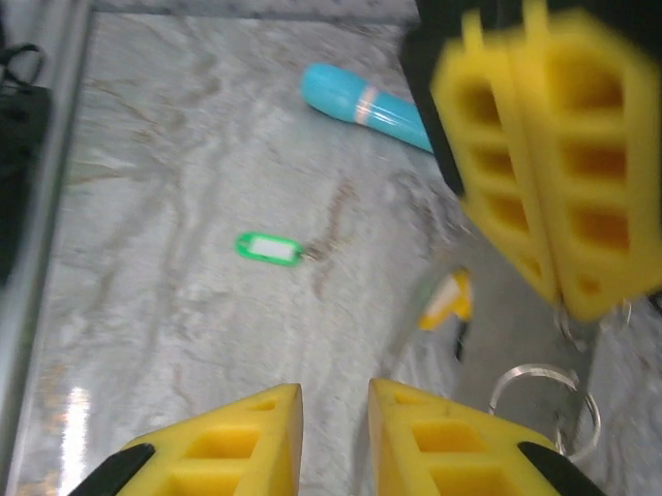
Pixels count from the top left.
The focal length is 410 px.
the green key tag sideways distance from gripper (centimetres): left: 4
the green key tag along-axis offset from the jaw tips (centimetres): 19
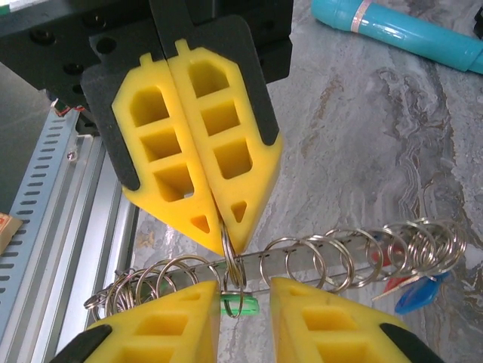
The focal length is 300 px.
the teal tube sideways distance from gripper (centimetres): right: 23
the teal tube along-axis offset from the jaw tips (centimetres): 28
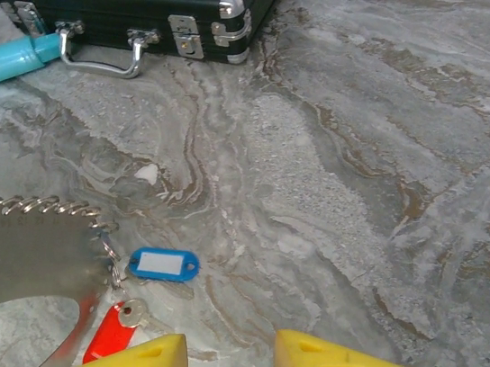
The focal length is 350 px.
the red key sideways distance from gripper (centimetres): left: 7
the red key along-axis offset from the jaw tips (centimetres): 10
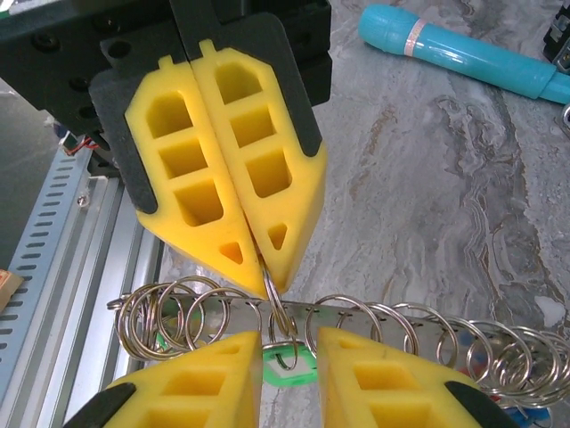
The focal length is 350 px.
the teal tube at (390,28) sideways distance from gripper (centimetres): right: 11
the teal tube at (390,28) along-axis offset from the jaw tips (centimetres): 35
